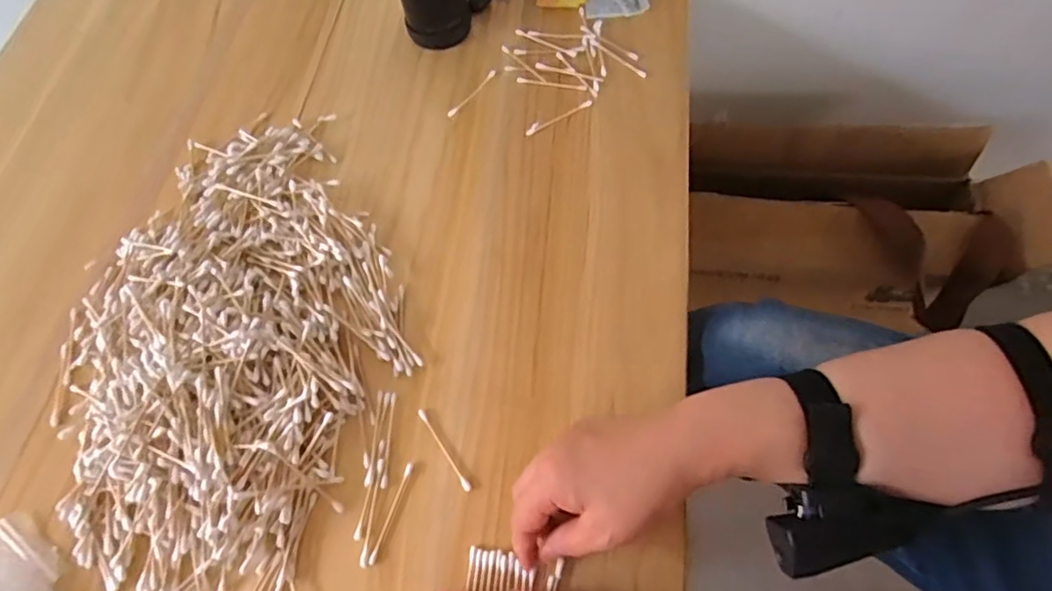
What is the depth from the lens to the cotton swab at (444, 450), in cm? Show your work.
Opposite edges: (420, 408), (470, 491)
Physical span across the view ~ 7.1 cm
Span in the image = sqrt((470 - 420)**2 + (491 - 408)**2) = 97 px
Focal length ~ 600 px
Depth = focal length * physical span / span in the image = 600 * 7.1 / 97 = 43.9 cm
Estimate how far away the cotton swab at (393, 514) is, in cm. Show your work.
Opposite edges: (412, 462), (370, 565)
Physical span across the view ~ 7.9 cm
Span in the image = sqrt((412 - 370)**2 + (565 - 462)**2) = 111 px
Depth = focal length * physical span / span in the image = 600 * 7.9 / 111 = 42.7 cm
